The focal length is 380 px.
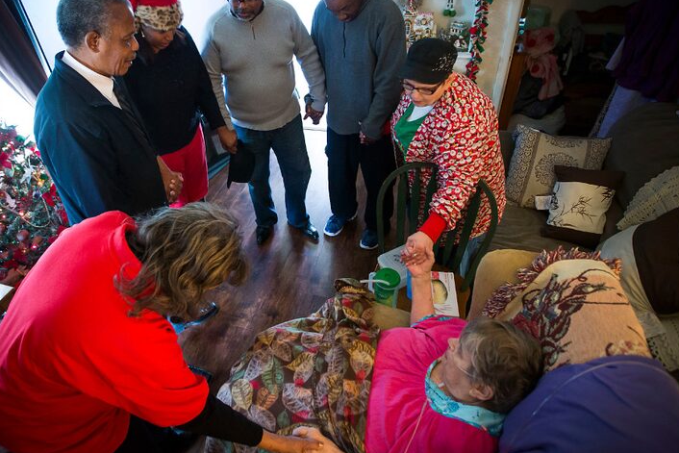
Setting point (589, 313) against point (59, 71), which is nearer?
point (589, 313)

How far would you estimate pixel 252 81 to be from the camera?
6.71 ft

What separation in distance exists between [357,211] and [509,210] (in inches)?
42.3

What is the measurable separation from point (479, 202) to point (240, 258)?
95cm

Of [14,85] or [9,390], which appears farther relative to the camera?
[14,85]

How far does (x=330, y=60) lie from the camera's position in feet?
6.80

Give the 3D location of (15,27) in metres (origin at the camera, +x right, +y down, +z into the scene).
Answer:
(-1.74, -1.07, 1.91)

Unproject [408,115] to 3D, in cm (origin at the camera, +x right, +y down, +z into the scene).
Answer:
(28, -45, 153)

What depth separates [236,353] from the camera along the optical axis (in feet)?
6.60

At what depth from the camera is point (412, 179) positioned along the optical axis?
1.70 m

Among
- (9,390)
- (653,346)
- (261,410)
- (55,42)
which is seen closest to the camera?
(9,390)

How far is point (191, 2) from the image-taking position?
2.80 m

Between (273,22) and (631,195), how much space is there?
2077 mm

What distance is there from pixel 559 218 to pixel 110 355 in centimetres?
216

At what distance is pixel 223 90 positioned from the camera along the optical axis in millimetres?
2148

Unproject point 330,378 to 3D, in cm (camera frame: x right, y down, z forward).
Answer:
(-3, 46, 116)

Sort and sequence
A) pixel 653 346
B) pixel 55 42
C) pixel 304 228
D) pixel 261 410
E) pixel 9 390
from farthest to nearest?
pixel 304 228 > pixel 55 42 > pixel 653 346 > pixel 261 410 > pixel 9 390

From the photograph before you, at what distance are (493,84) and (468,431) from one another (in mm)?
2787

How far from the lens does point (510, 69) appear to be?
3.06 m

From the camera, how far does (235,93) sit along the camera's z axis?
2.11 m

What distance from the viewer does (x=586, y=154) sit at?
225 centimetres

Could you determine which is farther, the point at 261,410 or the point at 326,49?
the point at 326,49

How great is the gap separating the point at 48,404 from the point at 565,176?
96.3 inches
